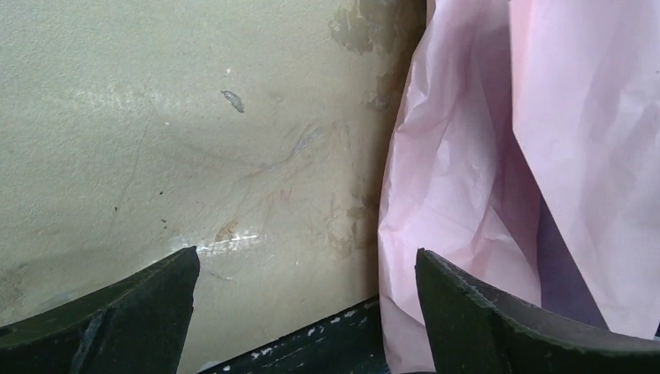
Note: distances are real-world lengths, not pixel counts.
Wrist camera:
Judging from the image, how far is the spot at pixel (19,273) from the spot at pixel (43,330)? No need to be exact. They're about 10 cm apart.
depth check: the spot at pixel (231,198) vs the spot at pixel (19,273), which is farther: The spot at pixel (231,198) is further.
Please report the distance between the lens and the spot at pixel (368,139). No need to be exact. The spot at pixel (368,139) sits about 26 cm away.
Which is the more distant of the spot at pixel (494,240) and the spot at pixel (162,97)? It's the spot at pixel (494,240).
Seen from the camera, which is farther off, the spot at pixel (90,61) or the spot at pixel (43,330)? The spot at pixel (90,61) is further.
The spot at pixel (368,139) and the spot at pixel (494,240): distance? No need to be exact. ~11 cm
